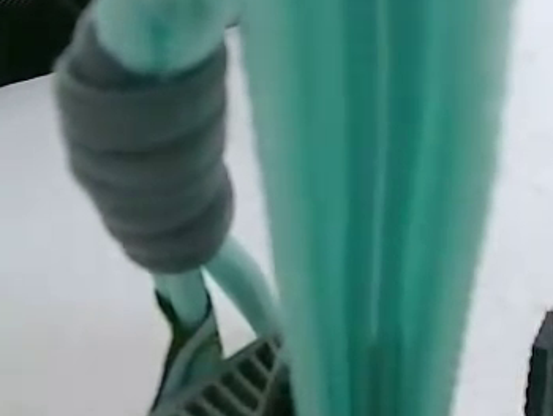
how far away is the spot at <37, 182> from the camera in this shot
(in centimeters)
Around 39.0 cm
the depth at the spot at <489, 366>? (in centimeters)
Around 24.6 cm
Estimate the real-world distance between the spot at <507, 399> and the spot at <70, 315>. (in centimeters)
Around 18.5 cm
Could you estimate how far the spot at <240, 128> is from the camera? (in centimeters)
Around 38.3 cm
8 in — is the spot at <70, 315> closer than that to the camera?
No
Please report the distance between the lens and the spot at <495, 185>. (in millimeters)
Around 306 mm
